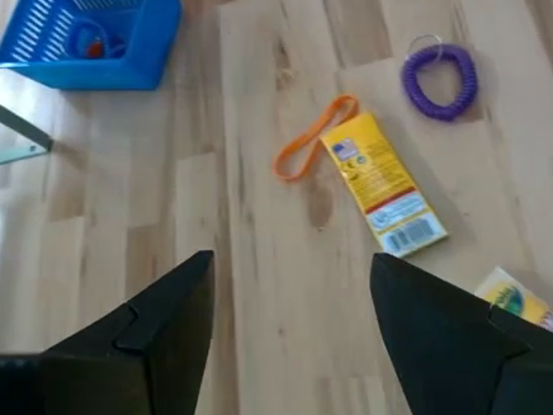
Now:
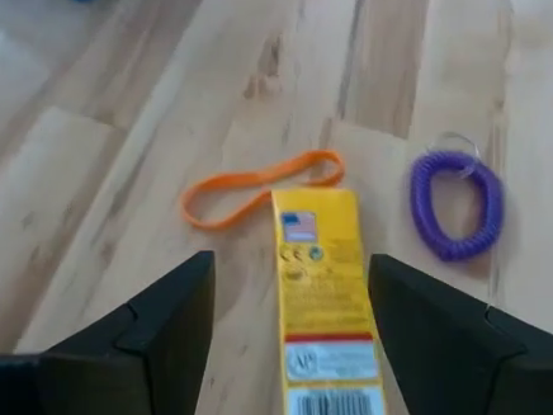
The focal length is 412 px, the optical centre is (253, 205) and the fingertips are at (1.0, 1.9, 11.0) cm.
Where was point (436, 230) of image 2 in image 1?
[432, 106]
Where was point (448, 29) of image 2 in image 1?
out of view
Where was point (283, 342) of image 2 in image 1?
[365, 215]
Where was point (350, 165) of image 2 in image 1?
[361, 95]
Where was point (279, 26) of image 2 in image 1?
[277, 30]
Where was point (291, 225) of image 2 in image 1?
[340, 151]
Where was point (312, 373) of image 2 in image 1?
[388, 222]
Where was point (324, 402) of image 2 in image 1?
[401, 233]
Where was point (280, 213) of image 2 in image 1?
[331, 148]
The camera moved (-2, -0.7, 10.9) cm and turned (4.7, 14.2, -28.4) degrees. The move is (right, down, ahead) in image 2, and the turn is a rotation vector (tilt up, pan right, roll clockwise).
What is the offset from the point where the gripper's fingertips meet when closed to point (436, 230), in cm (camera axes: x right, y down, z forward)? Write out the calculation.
Match in image 1: (432, 106)
Lens distortion: small
Without the rotation = (432, 106) rotated by (-4.7, -14.2, 28.4) degrees = (338, 211)
Disparity in x = 338 - 436 = -98 px
Pixels from centre = 338 - 253 = 85 px
Depth = (focal length × move right - pixels from centre × move ahead) / disparity = (412 × (-2) - 85 × 10.9) / (-98) = (-824 - 926.5) / (-98) = -1750.5 / (-98) = 17.9 cm
Right of the camera = (x - centre x) × depth / focal length = (436 - 253) × 17.9 / 412 = 8.0 cm
Down from the camera = (y - centre y) × depth / focal length = (230 - 205) × 17.9 / 412 = 1.1 cm
From the fingertips = (right, down, depth) - fingertips = (8.0, 1.1, 17.9) - (1.0, 1.9, 11.0) = (7.0, -0.8, 6.9) cm
Between the fingers? no
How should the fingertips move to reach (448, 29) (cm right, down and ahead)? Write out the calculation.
Match in image 1: out of view, so can't triangulate
Estimated depth ≈ 24.7 cm
Right of the camera = (x - centre x) × depth / focal length = (448 - 253) × 24.7 / 412 = 11.7 cm
Down from the camera = (y - centre y) × depth / focal length = (29 - 205) × 24.7 / 412 = -10.6 cm
From the fingertips = (right, down, depth) - fingertips = (11.7, -10.6, 24.7) - (1.0, 1.9, 11.0) = (10.7, -12.5, 13.7) cm
Between the fingers? no
